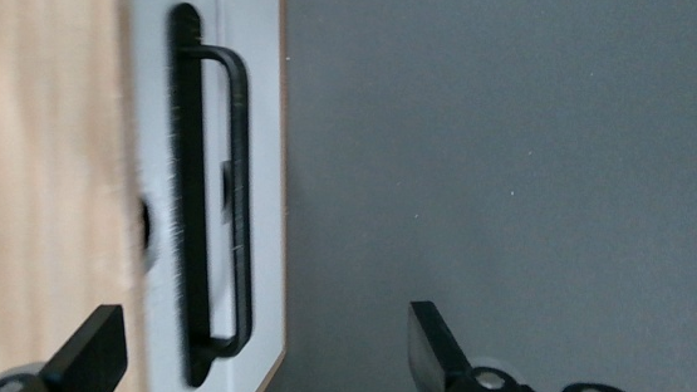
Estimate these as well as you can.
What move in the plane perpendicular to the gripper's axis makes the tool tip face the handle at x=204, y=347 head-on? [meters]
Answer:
The lateral and vertical move bringing the gripper in line with the handle at x=204, y=347 is 0.04 m to the left and 0.06 m down.
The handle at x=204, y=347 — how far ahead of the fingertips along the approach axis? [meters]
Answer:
Projected onto the approach axis, the distance from the fingertips to the handle at x=204, y=347 comes to 0.10 m.
